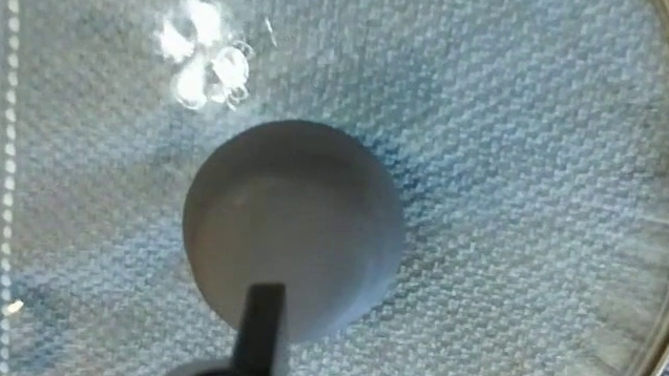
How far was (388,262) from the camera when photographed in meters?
0.21

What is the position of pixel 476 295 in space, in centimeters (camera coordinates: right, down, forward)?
(4.8, 3.6, 25.7)

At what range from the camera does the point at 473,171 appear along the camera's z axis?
0.816 feet

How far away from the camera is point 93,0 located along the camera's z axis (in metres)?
0.24

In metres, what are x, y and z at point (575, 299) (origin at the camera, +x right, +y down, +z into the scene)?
(0.082, 0.038, 0.257)

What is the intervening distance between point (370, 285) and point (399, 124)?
61 mm

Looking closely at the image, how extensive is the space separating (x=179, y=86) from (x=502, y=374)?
0.14 m

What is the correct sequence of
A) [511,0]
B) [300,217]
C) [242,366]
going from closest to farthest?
[242,366]
[300,217]
[511,0]

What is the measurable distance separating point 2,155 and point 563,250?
0.608ft

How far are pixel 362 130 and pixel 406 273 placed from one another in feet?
0.17

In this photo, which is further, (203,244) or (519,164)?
(519,164)

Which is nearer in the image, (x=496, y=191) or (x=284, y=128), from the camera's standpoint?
(x=284, y=128)

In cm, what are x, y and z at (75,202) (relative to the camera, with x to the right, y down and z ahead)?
(-8.4, 0.5, 25.4)

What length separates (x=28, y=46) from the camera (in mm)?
245

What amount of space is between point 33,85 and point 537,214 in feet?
0.54

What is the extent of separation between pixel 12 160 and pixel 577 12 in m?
0.18

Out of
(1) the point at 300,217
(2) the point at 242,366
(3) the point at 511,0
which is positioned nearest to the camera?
(2) the point at 242,366

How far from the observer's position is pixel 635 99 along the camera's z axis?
0.24 meters

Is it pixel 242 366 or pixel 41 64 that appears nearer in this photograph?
pixel 242 366

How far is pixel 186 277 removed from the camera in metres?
0.26

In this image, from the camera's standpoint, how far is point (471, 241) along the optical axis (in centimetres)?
25.4

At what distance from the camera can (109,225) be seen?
10.03 inches

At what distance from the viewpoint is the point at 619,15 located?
23.8 cm
